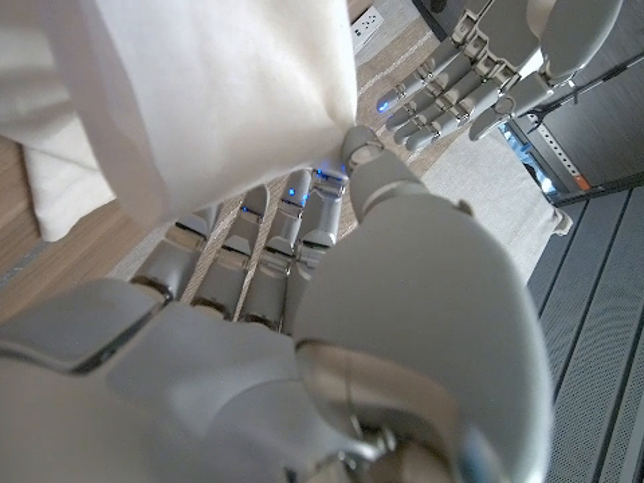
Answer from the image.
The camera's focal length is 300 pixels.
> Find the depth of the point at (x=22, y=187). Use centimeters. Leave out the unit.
20.9
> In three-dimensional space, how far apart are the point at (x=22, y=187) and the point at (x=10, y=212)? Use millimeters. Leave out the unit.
27
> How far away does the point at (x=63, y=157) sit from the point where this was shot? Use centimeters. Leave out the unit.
21.7
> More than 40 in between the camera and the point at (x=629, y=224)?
Yes.
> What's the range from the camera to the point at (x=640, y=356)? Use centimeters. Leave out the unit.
124.4
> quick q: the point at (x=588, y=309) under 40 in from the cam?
No.
